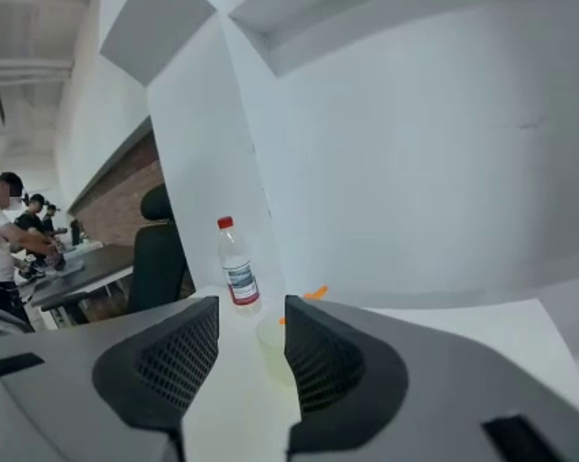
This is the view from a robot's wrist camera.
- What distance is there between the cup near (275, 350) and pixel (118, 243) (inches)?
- 76.3 inches
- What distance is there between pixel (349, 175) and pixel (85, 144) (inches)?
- 73.8 inches
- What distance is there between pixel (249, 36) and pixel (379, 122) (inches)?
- 15.0 inches
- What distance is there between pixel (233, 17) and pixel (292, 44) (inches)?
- 6.6 inches
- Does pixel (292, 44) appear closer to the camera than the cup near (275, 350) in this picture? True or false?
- false
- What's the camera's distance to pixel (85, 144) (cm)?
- 102.8 centimetres
